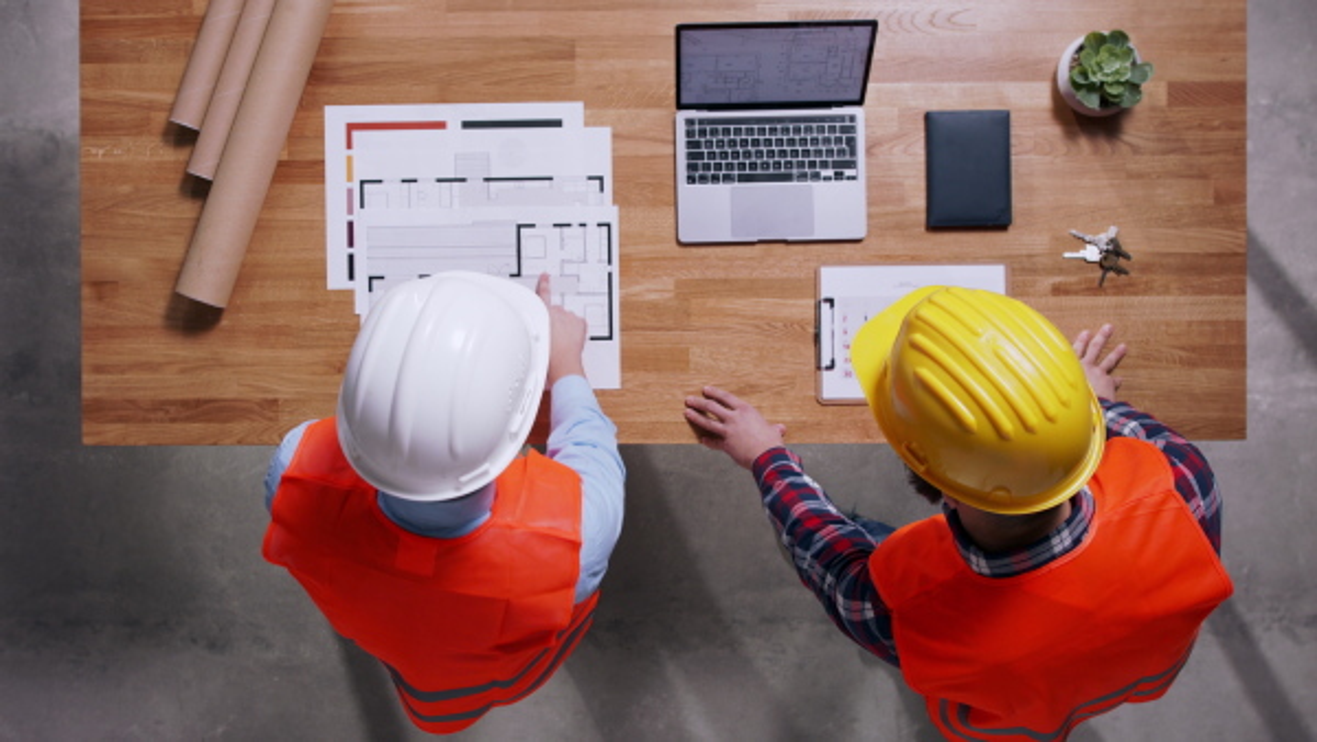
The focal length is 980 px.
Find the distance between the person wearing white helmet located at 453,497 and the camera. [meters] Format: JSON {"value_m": 1.106}
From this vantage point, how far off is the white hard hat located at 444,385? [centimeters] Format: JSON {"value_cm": 108.3}
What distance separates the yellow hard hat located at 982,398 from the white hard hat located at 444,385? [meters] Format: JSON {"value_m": 0.582}
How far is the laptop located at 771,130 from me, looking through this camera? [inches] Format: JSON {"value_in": 60.9}
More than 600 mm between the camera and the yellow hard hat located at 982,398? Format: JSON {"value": true}
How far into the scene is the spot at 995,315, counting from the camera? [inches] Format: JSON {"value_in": 42.6}
